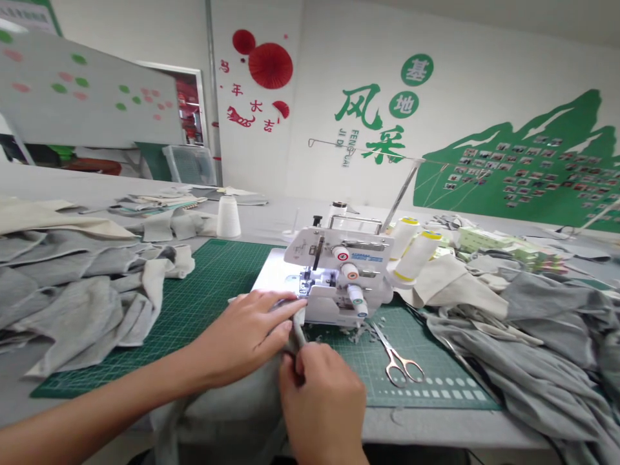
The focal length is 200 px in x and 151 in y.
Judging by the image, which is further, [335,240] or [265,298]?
[335,240]

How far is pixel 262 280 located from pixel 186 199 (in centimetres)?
82.1

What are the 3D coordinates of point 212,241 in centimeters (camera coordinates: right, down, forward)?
(-30.4, 3.9, 64.4)

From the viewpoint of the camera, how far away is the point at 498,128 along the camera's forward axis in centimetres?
256.6

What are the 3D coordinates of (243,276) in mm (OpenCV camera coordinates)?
(-163, 145, 503)

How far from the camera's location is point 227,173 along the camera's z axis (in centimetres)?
323.0

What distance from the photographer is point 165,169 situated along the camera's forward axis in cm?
242.3

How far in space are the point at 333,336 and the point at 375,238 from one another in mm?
250

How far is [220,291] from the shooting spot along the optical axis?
448mm

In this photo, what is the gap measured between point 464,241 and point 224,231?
0.902 metres

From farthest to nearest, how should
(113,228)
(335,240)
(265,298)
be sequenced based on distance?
(113,228)
(335,240)
(265,298)

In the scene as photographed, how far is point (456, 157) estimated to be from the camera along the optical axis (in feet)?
9.070

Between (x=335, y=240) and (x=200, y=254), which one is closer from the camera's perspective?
(x=335, y=240)

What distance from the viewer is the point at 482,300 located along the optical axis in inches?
15.71

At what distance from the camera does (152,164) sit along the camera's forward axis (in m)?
2.343

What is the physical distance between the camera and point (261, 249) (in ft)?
2.098

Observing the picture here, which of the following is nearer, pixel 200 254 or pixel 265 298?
pixel 265 298

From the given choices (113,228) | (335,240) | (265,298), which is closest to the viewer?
(265,298)

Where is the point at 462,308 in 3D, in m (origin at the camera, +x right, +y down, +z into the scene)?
(0.339, 0.223, 0.427)

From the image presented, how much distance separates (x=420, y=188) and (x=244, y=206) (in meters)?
2.679

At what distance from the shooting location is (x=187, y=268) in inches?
19.83

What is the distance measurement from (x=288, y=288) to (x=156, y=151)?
2777 millimetres

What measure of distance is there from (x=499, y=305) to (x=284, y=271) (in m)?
0.442
